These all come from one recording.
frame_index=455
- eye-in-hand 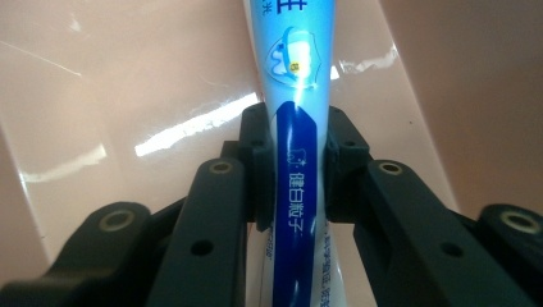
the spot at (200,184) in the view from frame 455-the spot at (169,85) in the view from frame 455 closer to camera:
spot at (200,184) in the view from frame 455
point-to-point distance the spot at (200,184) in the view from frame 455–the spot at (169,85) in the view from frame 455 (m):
0.097
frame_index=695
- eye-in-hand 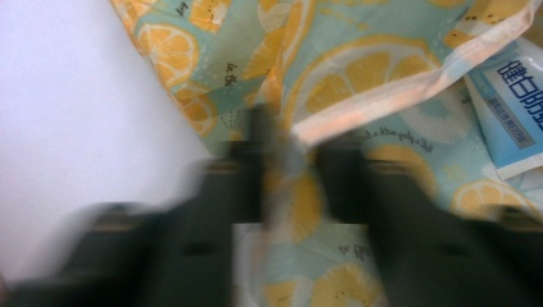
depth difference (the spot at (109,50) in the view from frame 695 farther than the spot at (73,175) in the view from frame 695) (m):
0.034
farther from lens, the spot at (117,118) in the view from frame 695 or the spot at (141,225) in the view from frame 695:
spot at (117,118) in the view from frame 695
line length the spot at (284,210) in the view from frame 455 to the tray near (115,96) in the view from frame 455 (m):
0.117
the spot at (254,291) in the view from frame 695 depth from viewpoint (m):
0.149
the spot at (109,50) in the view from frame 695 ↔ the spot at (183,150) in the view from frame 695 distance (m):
0.107
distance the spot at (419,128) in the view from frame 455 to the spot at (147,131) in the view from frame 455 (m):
0.151
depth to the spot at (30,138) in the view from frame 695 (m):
0.190
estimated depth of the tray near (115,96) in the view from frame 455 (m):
0.148
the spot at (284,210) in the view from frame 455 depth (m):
0.090
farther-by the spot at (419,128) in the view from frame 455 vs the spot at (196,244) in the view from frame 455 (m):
0.103
